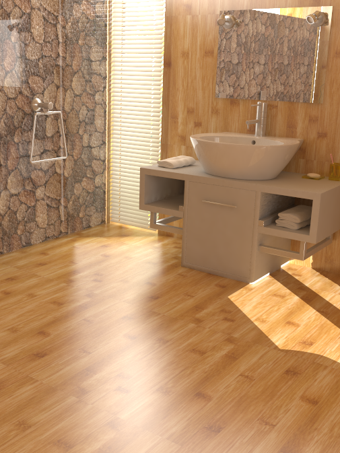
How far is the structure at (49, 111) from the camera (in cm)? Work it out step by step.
Endpoints: (36, 97), (34, 163)
True span ≈ 41.7 cm
Apparent span = sqrt((36 - 34)^2 + (163 - 97)^2) = 66 px
Focal length ≈ 600 px
Distance from the camera = focal length * true span / apparent span = 600 * 41.7 / 66 = 379.1 cm
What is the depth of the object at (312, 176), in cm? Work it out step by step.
Endpoints: (302, 176), (322, 176)
True span ≈ 11.8 cm
Apparent span = 322 - 302 = 20 px
Distance from the camera = focal length * true span / apparent span = 600 * 11.8 / 20 = 354.0 cm
